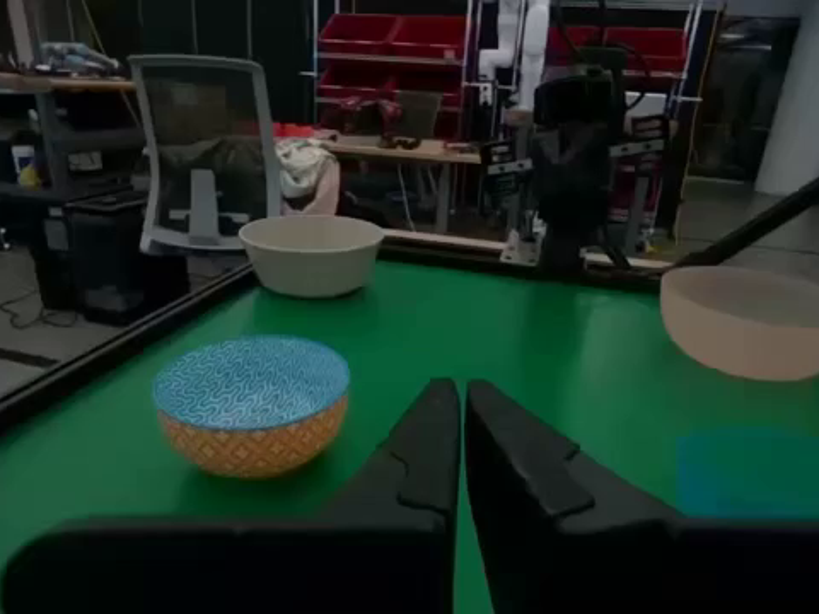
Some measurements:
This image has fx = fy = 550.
(1) Before the grasp: does the speckled bowl at 251,394 fit within a 5.2 cm grip aperture?
Solution: no
(2) I'm trying to figure out if the speckled bowl at 251,394 or the larger tan bowl at 766,326 is closer to the camera. Which?
Solution: the speckled bowl
(3) How far is the larger tan bowl at 766,326 located from the speckled bowl at 251,394?
Solution: 43.3 cm
